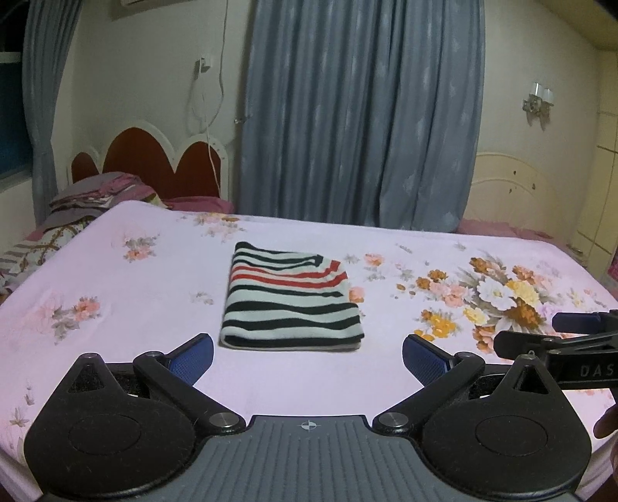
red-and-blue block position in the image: Not in view.
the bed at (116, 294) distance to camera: 0.48 m.
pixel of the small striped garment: (292, 301)
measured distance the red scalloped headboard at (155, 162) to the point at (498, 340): 2.13 m.
